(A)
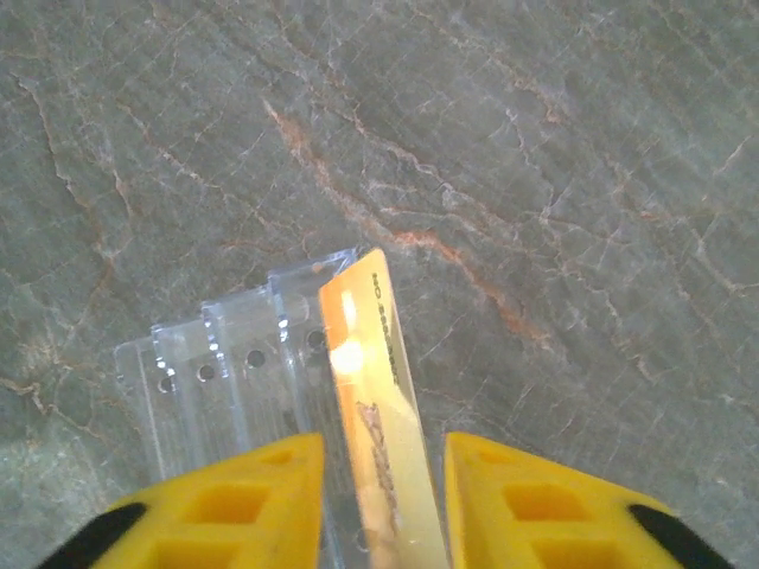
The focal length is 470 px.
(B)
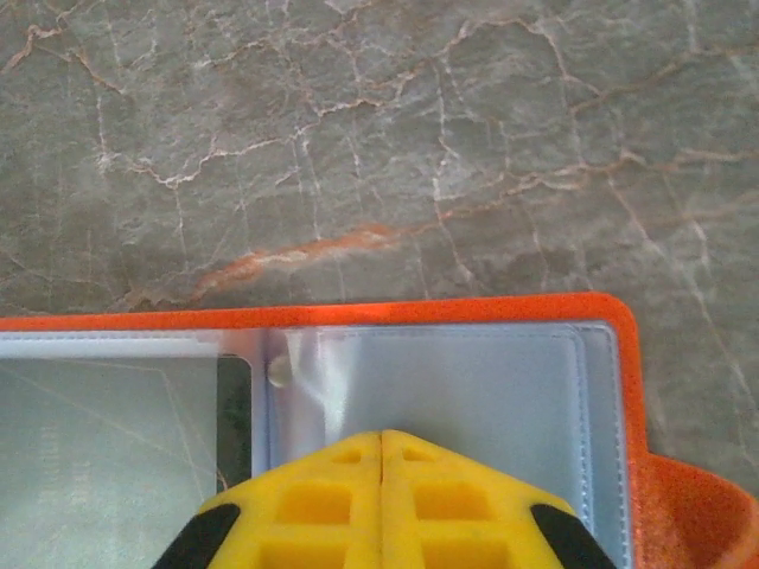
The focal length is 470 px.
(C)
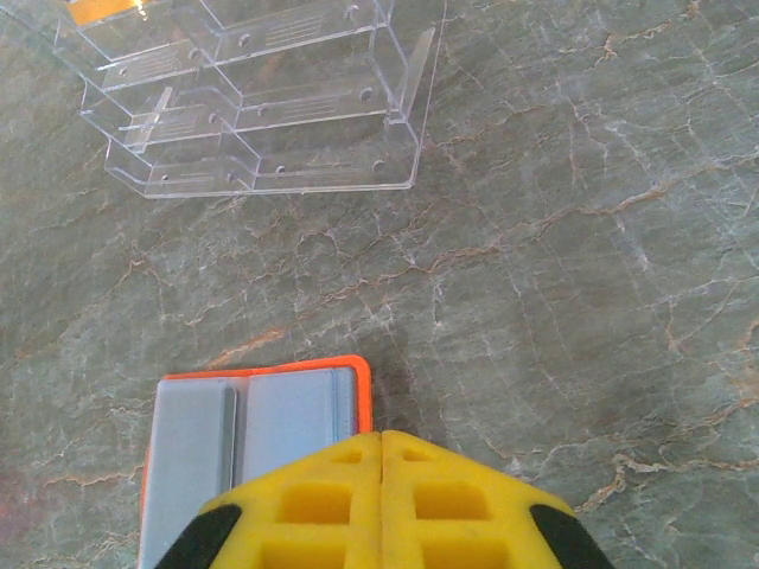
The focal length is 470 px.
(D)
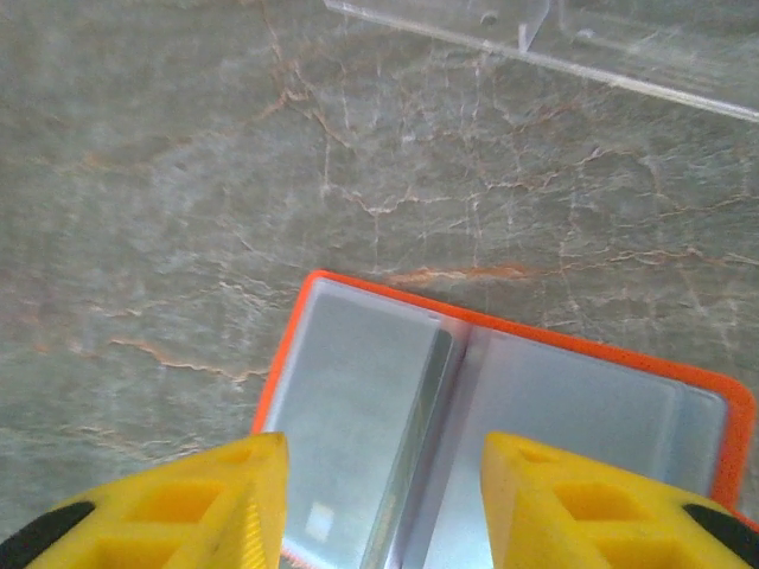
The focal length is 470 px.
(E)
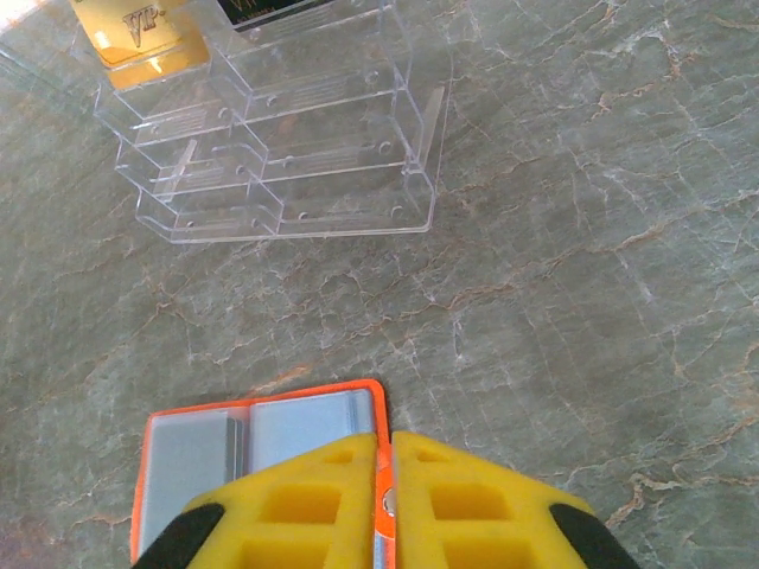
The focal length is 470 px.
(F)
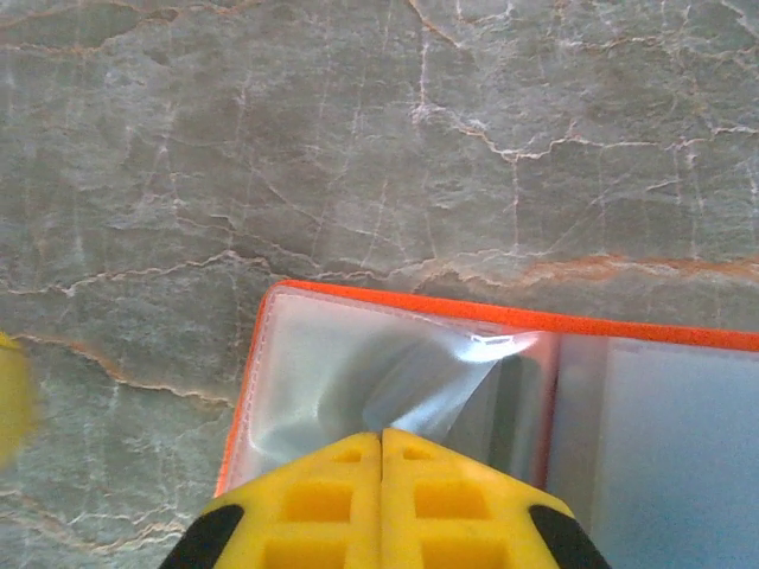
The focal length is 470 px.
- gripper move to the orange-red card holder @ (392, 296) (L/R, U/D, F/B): right by 0.1 cm; up by 2.1 cm; forward by 2.8 cm
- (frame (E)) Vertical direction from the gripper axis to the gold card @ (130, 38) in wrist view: up
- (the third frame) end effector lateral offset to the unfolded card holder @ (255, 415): left by 5.6 cm
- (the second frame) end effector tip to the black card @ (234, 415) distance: 3.3 cm
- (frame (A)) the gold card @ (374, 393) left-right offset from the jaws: left by 0.3 cm
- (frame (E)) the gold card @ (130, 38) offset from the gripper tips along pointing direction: 22.6 cm
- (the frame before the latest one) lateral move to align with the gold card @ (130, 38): left by 14.4 cm
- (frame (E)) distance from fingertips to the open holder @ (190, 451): 18.4 cm
